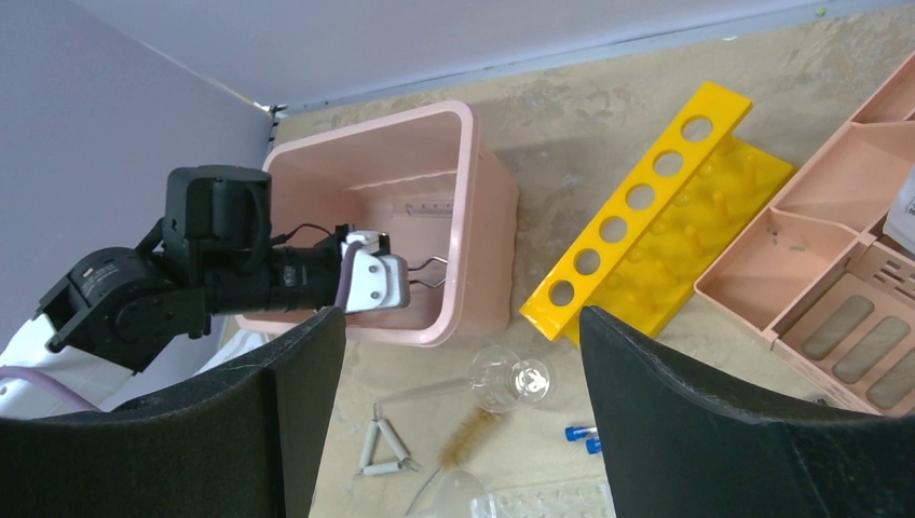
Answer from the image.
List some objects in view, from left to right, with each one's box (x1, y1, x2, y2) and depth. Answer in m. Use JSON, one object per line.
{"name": "pink plastic bin", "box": [238, 101, 519, 346], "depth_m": 0.543}
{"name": "brown bristle brush", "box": [406, 407, 503, 515], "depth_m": 0.485}
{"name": "yellow test tube rack", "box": [521, 83, 795, 344], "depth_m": 0.420}
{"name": "pink plastic bin", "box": [695, 54, 915, 415], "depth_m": 0.359}

